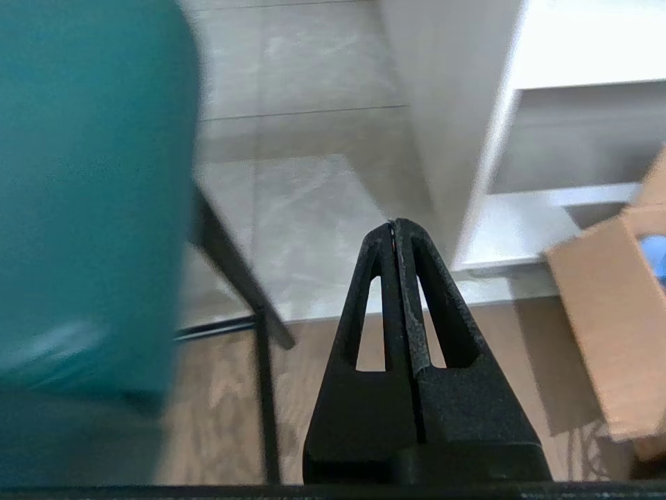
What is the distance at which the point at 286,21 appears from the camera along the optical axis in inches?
60.96

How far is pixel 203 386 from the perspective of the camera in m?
0.78

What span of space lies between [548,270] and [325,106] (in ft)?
2.42

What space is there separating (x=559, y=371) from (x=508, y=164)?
0.41m

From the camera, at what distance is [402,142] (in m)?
1.12

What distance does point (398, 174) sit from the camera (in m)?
1.05

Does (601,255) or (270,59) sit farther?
(270,59)

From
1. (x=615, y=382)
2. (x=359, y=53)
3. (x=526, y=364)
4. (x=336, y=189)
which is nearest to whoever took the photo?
(x=615, y=382)

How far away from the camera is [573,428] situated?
67.2 cm

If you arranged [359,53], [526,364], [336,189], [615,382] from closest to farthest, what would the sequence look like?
[615,382], [526,364], [336,189], [359,53]

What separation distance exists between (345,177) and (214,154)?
35.1cm

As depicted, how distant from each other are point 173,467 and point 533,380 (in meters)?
0.59

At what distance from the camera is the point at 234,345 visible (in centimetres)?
81.5

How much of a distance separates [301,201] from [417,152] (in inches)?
12.40

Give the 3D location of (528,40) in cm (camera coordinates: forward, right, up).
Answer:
(50.1, 22.6, 24.2)

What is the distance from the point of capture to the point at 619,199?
2.604 ft

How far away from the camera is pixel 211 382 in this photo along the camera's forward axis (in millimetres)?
777

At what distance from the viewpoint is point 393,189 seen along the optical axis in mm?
1024

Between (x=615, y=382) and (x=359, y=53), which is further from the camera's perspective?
(x=359, y=53)

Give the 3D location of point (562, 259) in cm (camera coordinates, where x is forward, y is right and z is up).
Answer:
(71.9, 38.1, -1.5)

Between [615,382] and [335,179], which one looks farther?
[335,179]

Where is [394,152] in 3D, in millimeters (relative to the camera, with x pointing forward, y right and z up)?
(1102, 153, 242)

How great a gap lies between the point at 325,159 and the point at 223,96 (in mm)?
420
